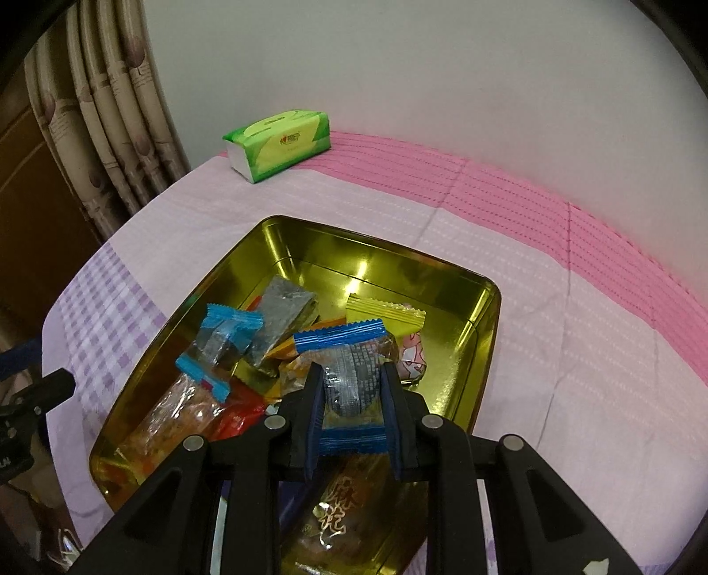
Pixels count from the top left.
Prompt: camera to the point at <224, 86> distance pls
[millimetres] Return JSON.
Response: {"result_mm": 446}

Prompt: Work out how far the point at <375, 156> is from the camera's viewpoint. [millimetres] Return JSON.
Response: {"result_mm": 344}

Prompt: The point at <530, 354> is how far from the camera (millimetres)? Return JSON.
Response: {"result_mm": 167}

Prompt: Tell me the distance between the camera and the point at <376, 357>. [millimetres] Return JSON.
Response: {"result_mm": 115}

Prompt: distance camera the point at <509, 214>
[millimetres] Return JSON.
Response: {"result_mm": 260}

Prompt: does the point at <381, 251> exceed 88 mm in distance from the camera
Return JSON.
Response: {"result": true}

